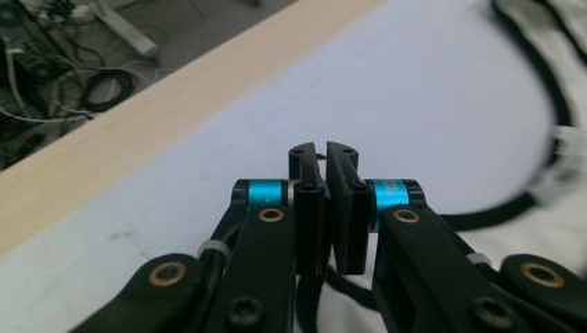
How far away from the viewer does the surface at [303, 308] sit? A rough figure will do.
12 cm
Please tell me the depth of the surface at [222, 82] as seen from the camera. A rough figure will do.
23 cm
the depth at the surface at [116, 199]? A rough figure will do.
16 cm
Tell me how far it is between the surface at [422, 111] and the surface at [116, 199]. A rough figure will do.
18 cm
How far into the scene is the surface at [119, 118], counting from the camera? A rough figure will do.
21 cm
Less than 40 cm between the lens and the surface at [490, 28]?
yep
